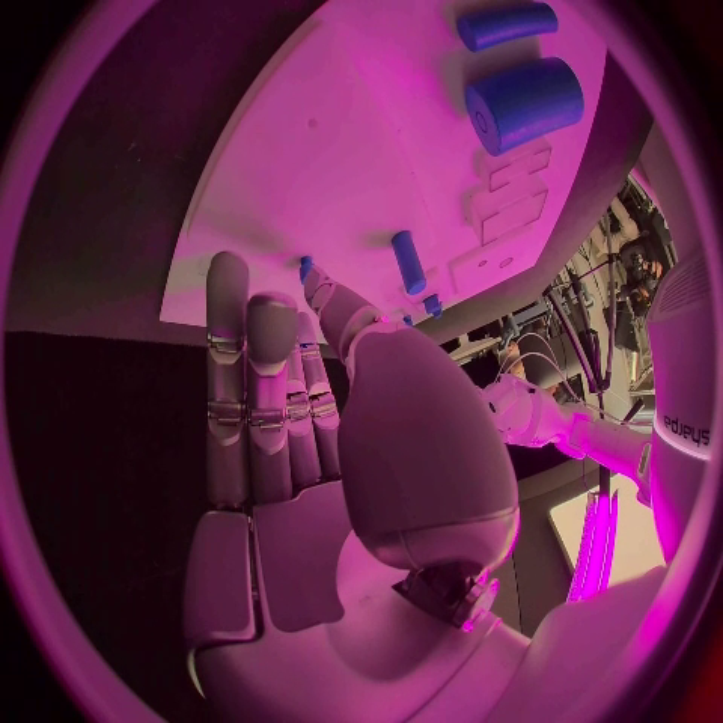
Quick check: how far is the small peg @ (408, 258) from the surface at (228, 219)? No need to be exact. 12 cm
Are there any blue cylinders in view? Yes, there are.
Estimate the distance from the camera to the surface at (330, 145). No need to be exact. 8 cm
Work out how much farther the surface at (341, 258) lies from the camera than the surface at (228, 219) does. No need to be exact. 7 cm
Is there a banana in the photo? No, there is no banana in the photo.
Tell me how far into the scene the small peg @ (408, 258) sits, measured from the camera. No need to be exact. 13 cm
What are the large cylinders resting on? A flat, pale board lit pink
